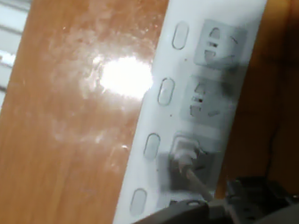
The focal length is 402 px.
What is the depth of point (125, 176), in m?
0.302
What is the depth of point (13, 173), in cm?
32.6
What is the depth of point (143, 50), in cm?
32.6
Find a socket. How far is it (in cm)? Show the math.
Location: (196, 71)
Endpoints: (147, 91), (234, 114)
Size in pixels = sqrt((234 - 147)**2 + (114 - 91)**2) = 90 px
Real size ~ 6.7 cm
Distance = focal length * real size / size in pixels = 402 * 6.7 / 90 = 29.9 cm
